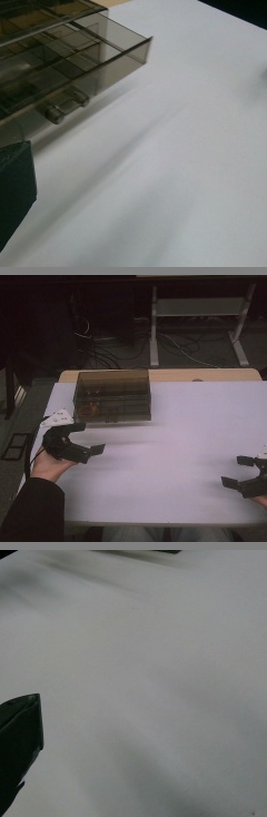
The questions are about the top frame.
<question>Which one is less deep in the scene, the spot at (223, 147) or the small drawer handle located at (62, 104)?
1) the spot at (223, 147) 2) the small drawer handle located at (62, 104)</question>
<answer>2) the small drawer handle located at (62, 104)</answer>
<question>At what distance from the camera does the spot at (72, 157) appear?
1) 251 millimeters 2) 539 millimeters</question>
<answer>1) 251 millimeters</answer>
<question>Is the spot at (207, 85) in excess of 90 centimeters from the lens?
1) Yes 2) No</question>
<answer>2) No</answer>
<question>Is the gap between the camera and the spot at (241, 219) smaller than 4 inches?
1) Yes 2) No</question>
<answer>2) No</answer>
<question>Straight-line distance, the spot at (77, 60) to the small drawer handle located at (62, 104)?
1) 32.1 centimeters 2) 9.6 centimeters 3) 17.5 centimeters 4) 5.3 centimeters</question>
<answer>2) 9.6 centimeters</answer>
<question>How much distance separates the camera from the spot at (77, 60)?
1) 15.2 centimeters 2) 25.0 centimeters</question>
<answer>2) 25.0 centimeters</answer>
